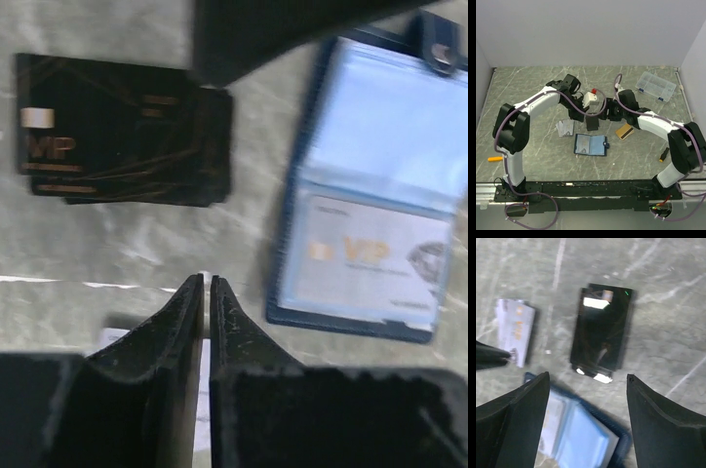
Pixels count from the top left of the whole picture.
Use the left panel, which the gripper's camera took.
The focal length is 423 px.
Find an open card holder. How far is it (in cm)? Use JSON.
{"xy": [408, 127], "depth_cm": 20.8}
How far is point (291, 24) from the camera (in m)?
0.10
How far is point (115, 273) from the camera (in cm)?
21.9
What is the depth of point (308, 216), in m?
0.21
